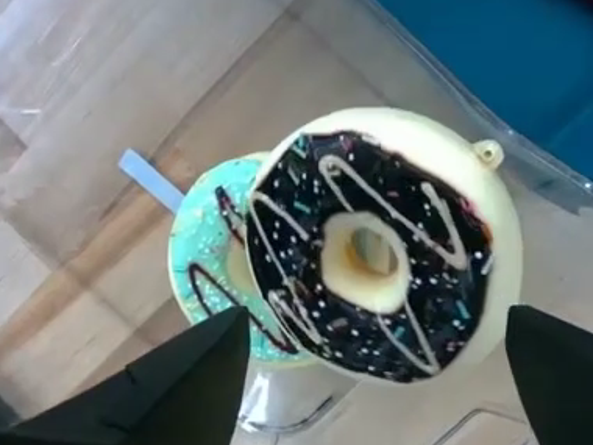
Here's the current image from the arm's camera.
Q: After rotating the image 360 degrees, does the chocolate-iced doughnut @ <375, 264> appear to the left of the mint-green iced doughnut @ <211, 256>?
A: No
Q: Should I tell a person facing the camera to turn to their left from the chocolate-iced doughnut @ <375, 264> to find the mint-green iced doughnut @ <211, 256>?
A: No
